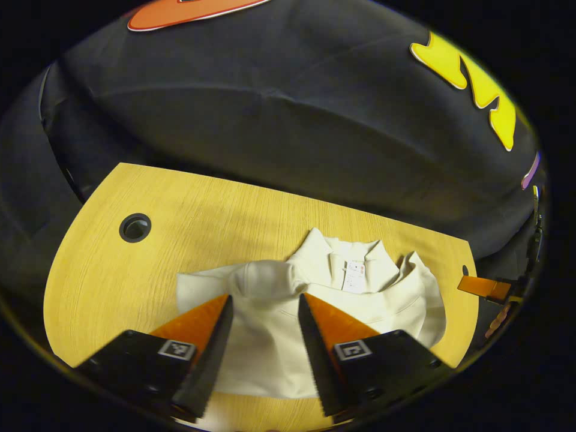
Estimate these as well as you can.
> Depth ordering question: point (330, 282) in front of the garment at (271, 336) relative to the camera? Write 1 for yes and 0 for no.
0
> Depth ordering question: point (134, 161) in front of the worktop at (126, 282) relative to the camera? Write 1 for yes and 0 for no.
0
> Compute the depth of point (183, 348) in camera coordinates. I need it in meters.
About 0.056 m from the camera.
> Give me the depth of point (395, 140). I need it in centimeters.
22.5 cm.
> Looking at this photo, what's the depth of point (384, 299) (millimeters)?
Looks like 229 mm.
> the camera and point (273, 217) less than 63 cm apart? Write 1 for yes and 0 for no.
1
